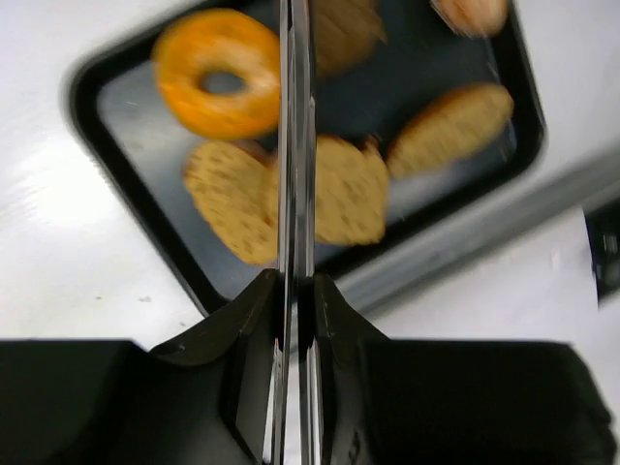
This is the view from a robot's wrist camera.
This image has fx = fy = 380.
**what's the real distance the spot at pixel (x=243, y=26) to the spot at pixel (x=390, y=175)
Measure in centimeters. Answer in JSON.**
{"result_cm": 16.3}

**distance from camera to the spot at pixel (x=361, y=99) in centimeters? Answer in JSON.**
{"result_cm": 31.7}

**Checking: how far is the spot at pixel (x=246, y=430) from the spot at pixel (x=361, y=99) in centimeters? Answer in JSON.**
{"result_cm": 28.3}

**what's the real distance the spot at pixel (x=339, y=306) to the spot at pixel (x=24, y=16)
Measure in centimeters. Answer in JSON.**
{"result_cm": 30.6}

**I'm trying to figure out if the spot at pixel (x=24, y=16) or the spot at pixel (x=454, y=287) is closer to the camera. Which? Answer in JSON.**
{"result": "spot at pixel (x=24, y=16)"}

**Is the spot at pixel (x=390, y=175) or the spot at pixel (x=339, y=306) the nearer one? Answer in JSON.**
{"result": "spot at pixel (x=339, y=306)"}

